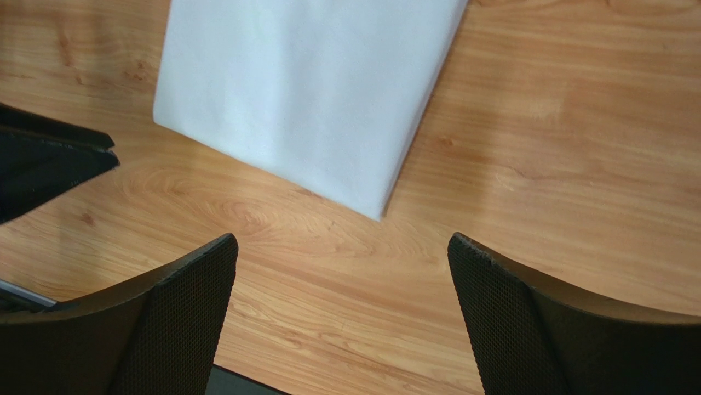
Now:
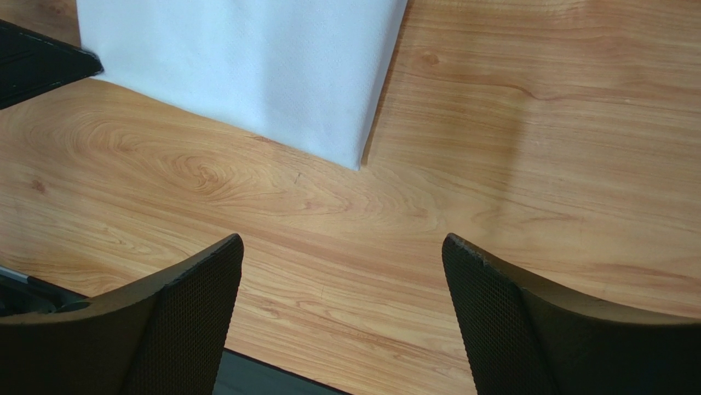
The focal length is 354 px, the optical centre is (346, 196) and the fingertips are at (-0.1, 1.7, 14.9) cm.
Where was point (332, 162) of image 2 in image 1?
[361, 214]
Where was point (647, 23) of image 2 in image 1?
[602, 130]
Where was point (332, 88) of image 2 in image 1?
[367, 157]
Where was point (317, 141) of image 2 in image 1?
[349, 196]
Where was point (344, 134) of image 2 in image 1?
[372, 191]
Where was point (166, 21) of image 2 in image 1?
[237, 96]
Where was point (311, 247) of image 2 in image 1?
[337, 285]
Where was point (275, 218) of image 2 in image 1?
[308, 258]
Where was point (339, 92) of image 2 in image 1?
[372, 161]
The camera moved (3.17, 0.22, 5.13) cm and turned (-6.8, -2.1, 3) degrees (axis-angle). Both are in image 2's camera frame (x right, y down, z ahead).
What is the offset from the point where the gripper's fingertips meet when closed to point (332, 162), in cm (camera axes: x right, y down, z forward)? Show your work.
Same point in image 1: (361, 214)
Lens distortion: small
Corrected for the turn = (361, 214) rotated by (6.8, 2.1, -3) degrees = (374, 171)
Shift in x = 374 - 332 = 42 px
Pixels from centre = 374 - 346 = 28 px
Depth = (focal length * move right - pixels from centre * move ahead) / shift = (354 * 3.17 - 28 * 5.13) / 42 = (1122.18 - 143.64) / 42 = 978.54 / 42 = 23.3 cm
Right of the camera = (x - centre x) * depth / focal length = (332 - 346) * 23.3 / 354 = -0.9 cm
Down from the camera = (y - centre y) * depth / focal length = (162 - 196) * 23.3 / 354 = -2.2 cm
Offset = (right, down, depth) - fingertips = (-0.9, -2.2, 23.3) - (-0.1, 1.7, 14.9) = (-0.8, -3.9, 8.4) cm
Would the fingertips close on that exact spot? no
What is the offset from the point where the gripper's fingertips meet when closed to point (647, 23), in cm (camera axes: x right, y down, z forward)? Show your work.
Same point in image 1: (602, 130)
Lens distortion: small
Corrected for the turn = (602, 130) rotated by (6.8, 2.1, -3) degrees = (626, 68)
Shift in y = 68 - 23 = 45 px
Pixels from centre = 68 - 196 = -128 px
Depth = (focal length * move down - pixels from centre * move ahead) / shift = (354 * 0.22 - (-128) * 5.13) / 45 = (77.88 - (-656.64)) / 45 = 734.52 / 45 = 16.3 cm
Right of the camera = (x - centre x) * depth / focal length = (647 - 346) * 16.3 / 354 = 13.9 cm
Down from the camera = (y - centre y) * depth / focal length = (23 - 196) * 16.3 / 354 = -8.0 cm
Offset = (right, down, depth) - fingertips = (13.9, -8.0, 16.3) - (-0.1, 1.7, 14.9) = (14.0, -9.7, 1.4) cm
Would the fingertips close on that exact spot? no
